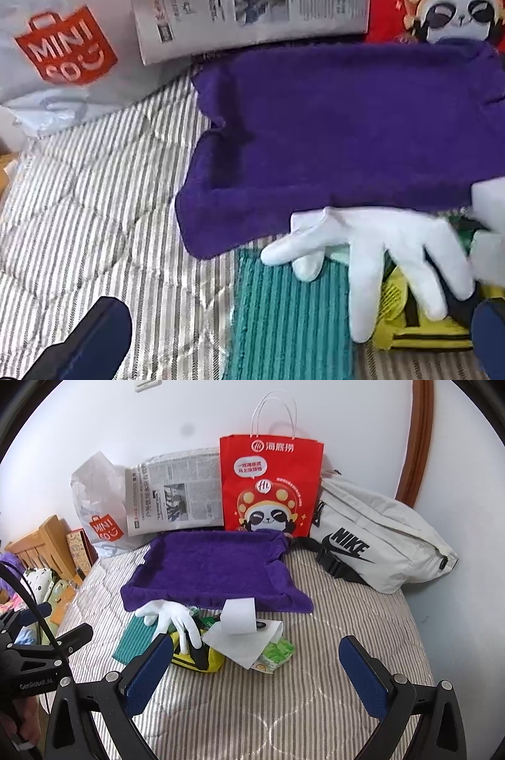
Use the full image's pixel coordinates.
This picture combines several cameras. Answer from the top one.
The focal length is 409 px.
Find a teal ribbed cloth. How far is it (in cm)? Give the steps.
Location: (291, 331)
Opposite edges: (230, 322), (350, 337)
Size in the image = √((350 − 230)² + (337 − 322)²) = 121 px
Real size ≈ 8.4 cm
Distance = focal length × real size ÷ size in the image = 409 × 8.4 ÷ 121 = 28.4 cm
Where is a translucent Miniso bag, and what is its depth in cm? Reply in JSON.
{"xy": [43, 1], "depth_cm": 27.9}
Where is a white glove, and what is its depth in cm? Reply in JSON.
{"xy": [369, 249], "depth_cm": 28.1}
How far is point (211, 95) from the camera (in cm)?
39.7
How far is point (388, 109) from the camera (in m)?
0.43
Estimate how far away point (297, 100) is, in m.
0.44
